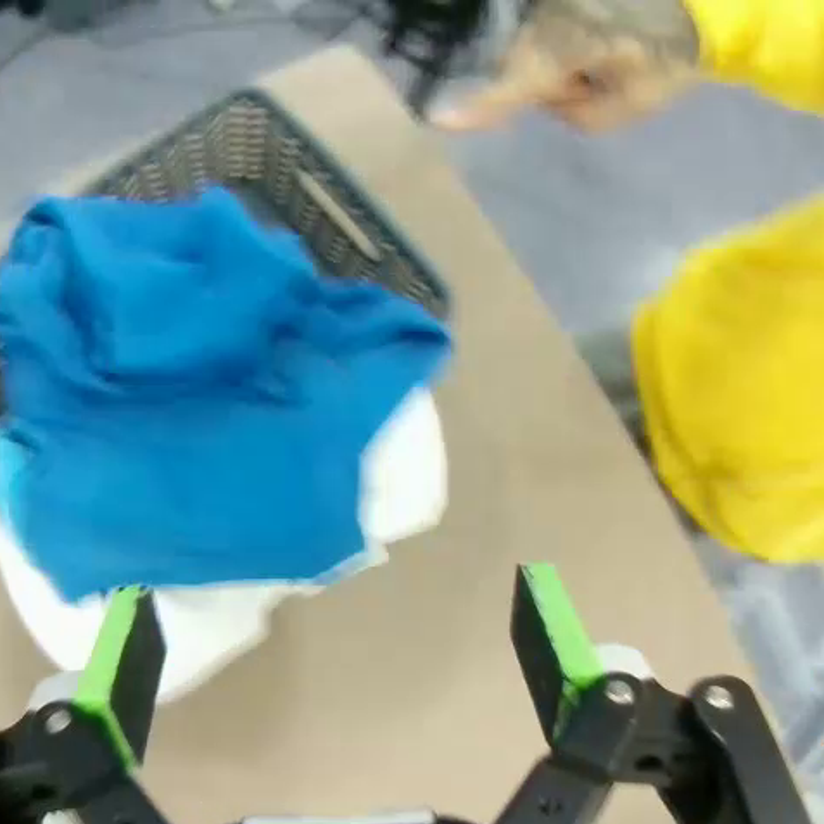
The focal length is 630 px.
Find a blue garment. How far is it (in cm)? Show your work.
Pixel: (201, 387)
Edge pixels: (205, 192), (226, 580)
Apparent size = √((226 - 205)² + (580 - 192)²) = 389 px
True size ≈ 19.6 cm
Depth = focal length · true size / apparent size = 630 · 19.6 / 389 = 31.7 cm
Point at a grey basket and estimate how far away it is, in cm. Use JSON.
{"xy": [242, 145], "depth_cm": 43.3}
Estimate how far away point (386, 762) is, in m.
0.474
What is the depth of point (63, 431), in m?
0.302
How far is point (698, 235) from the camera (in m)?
1.631
